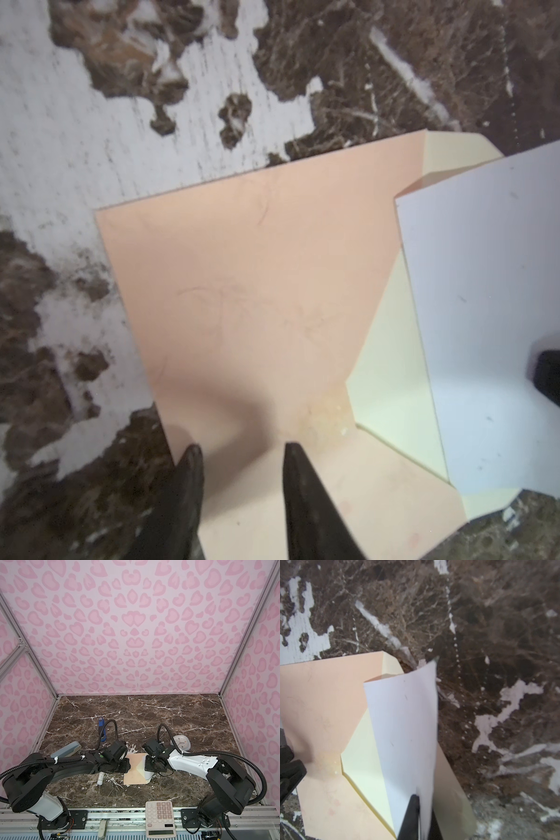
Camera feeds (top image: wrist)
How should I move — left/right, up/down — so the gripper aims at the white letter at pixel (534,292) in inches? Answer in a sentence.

You point straight at the white letter at pixel (534,292) after moving 4.1 in to the right and 1.4 in up.

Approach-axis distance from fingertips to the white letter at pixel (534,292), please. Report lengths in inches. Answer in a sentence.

In the gripper's forward direction, the gap from the tips to the white letter at pixel (534,292) measures 1.3 in.

